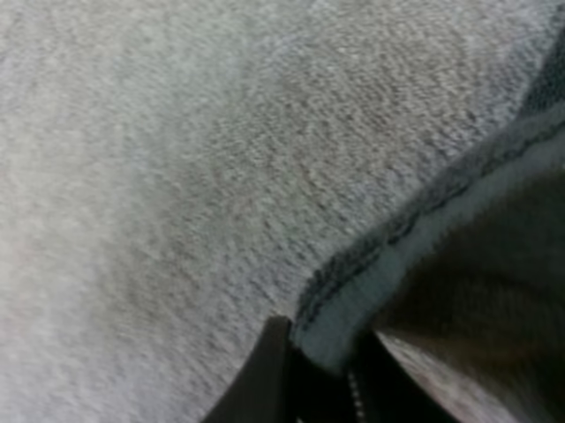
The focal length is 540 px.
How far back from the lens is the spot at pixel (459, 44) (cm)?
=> That's 15.3 cm.
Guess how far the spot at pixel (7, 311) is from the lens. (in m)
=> 0.223 m, roughly.
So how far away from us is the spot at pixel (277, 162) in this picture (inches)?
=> Estimated at 6.9 in.
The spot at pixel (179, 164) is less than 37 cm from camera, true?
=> Yes.
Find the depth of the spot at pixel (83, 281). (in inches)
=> Estimated at 8.2 in.
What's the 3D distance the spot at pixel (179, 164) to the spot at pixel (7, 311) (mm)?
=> 103 mm
